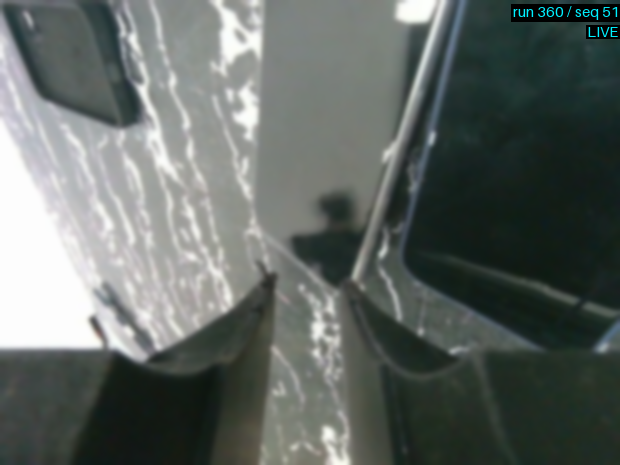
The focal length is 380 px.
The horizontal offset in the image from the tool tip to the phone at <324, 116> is 0.3 in right.
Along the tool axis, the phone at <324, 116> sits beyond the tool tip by 2.2 in.
